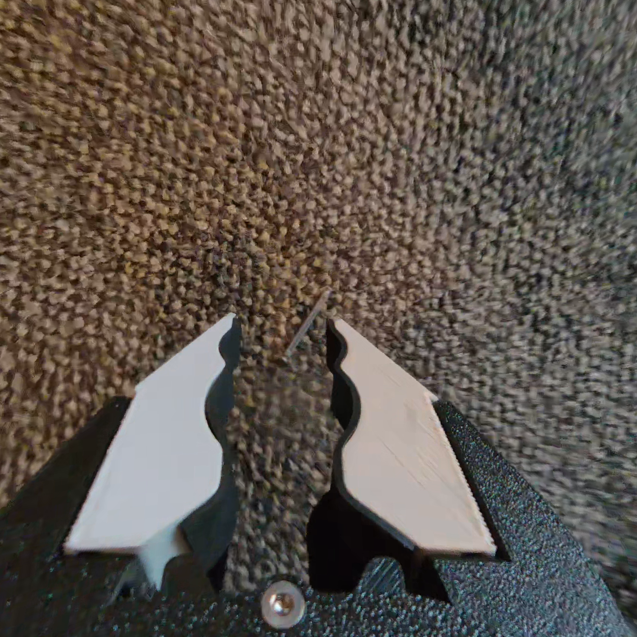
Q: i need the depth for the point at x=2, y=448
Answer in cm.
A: 15.6
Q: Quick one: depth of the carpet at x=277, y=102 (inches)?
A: 7.9
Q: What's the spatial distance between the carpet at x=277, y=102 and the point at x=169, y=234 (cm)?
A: 8.4
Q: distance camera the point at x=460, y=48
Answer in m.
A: 0.221
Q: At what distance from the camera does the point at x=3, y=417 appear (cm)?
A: 15.8
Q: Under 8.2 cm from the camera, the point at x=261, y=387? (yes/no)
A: No.
